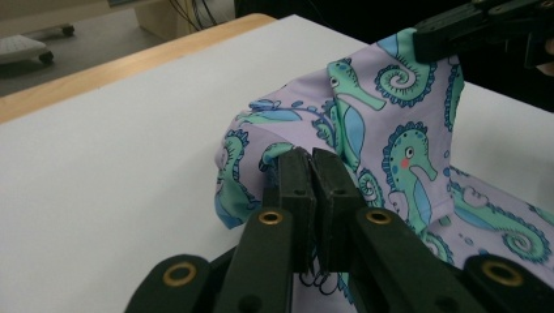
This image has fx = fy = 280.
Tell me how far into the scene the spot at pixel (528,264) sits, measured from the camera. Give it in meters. 0.224
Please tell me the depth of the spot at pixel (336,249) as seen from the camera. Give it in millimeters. 76
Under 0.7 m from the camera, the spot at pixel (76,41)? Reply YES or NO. NO.
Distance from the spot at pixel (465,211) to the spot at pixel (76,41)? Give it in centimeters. 212.8
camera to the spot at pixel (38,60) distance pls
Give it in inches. 59.6
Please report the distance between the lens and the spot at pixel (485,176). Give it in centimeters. 29.5
